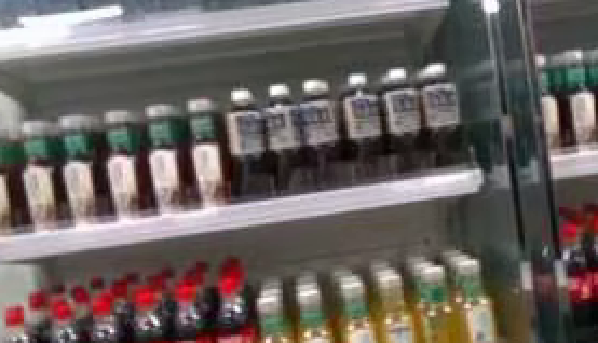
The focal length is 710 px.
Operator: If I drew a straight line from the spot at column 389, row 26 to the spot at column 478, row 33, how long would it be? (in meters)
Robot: around 0.236 m
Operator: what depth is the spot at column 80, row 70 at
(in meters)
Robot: around 1.412 m
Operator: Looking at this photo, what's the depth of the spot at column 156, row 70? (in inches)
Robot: around 59.0 in
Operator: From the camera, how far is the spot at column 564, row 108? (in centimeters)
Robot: around 128.5 cm
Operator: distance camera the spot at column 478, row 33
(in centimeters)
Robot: around 119.4 cm
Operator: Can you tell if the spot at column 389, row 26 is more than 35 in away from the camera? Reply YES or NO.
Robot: YES
